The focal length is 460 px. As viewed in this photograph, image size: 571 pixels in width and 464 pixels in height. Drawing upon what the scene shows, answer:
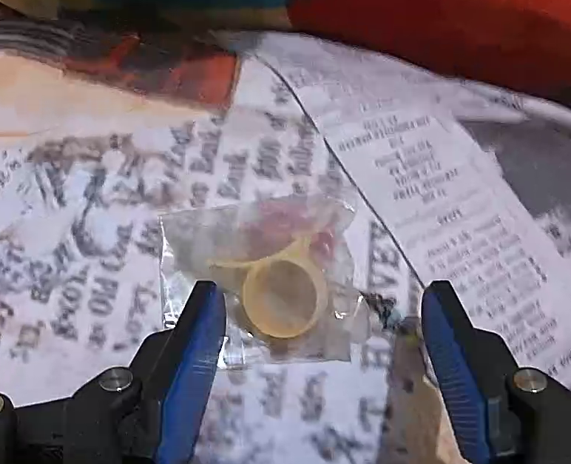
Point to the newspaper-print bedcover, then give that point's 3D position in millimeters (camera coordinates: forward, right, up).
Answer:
(472,220), at (147, 64, 3)

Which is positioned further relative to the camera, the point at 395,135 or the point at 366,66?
the point at 366,66

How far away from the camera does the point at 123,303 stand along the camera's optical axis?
12.7 centimetres

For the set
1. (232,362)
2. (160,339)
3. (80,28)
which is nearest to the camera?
(160,339)

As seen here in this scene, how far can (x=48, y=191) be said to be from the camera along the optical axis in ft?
0.46

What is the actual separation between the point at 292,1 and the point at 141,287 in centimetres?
17.6

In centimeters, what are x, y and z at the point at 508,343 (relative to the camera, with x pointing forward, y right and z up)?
(13.0, 7.0, -3.7)

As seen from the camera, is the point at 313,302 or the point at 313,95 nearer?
the point at 313,302

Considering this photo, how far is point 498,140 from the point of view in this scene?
16.5cm

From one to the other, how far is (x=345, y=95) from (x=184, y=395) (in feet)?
0.41

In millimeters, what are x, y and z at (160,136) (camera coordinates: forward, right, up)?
(152, -44, 32)

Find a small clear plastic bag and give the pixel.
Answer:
(267, 284)

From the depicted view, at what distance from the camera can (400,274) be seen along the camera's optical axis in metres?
0.14

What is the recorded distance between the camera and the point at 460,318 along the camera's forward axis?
3.78 inches

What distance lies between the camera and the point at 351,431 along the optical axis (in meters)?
0.12

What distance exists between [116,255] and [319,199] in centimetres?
6.7

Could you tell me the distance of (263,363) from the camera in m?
0.12

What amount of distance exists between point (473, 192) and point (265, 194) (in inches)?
2.92

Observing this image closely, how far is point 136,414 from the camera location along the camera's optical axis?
0.08 meters
